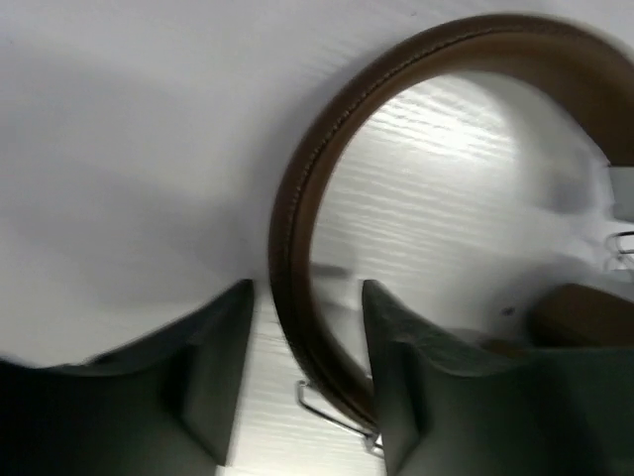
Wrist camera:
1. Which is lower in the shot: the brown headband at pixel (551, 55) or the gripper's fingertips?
the gripper's fingertips
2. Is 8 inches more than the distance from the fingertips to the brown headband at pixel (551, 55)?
yes
